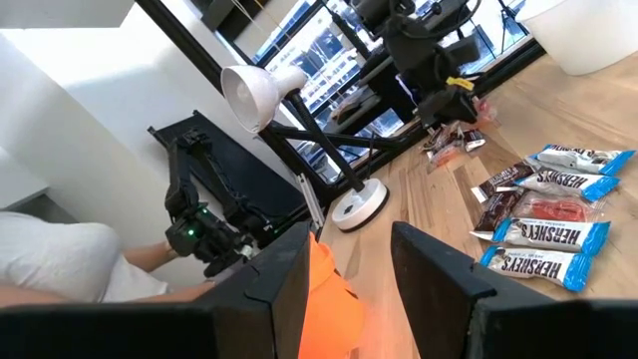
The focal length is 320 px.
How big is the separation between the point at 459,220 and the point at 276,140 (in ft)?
1.73

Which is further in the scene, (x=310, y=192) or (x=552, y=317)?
(x=310, y=192)

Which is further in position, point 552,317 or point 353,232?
point 353,232

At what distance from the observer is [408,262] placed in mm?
90

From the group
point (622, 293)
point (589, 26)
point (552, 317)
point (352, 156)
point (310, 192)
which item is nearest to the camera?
point (552, 317)

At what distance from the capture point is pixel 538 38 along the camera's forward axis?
492mm

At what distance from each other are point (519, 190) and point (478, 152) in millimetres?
161

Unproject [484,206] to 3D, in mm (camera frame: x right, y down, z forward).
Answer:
(197, 32, 394)

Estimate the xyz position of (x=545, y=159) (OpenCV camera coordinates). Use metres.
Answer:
(0.248, -0.024, 0.358)

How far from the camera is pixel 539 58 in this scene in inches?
24.99

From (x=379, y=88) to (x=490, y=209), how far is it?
0.91 metres

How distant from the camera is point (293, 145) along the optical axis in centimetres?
87.3

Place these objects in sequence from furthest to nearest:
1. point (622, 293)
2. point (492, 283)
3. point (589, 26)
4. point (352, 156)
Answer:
point (352, 156)
point (589, 26)
point (622, 293)
point (492, 283)

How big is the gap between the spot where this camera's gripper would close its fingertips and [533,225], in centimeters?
27.6

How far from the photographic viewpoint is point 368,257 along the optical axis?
518 millimetres

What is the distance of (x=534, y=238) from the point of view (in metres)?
0.30

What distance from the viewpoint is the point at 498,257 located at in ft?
1.03

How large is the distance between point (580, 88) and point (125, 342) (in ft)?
1.91

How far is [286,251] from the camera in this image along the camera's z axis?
0.270 ft

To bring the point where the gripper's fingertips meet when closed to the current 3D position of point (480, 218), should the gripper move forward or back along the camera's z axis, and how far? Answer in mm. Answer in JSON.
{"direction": "forward", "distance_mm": 261}

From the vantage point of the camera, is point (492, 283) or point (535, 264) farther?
point (535, 264)

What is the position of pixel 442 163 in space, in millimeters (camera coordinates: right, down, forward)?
(210, -31, 573)

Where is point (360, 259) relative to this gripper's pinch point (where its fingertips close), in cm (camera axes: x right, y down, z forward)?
(5.1, 11.1, 42.3)

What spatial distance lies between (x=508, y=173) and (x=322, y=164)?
0.57 m

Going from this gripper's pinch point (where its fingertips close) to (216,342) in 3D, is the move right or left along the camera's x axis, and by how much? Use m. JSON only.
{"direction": "left", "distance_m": 0.023}

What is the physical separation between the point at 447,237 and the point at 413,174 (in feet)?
0.80

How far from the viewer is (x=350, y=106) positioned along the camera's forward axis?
1.41 meters
